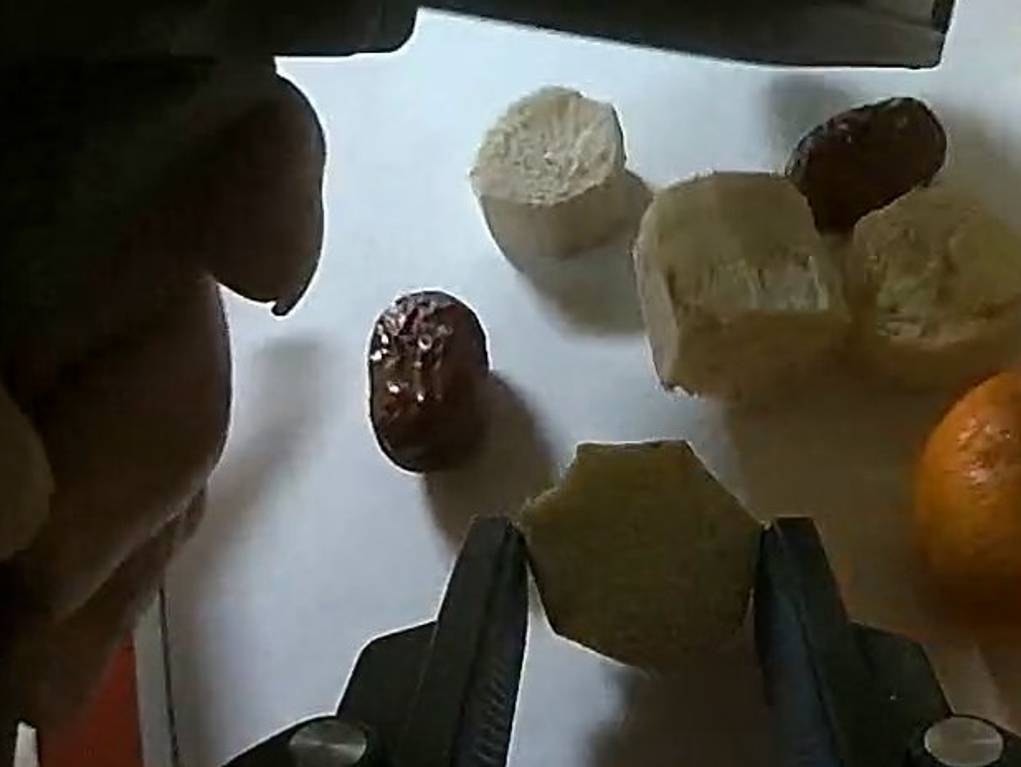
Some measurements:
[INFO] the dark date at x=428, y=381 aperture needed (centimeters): 1.9
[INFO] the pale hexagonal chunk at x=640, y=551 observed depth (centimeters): 11.8
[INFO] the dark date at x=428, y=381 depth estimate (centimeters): 14.5
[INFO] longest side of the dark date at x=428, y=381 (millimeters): 28
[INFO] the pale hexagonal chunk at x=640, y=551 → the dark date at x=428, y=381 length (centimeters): 4.4
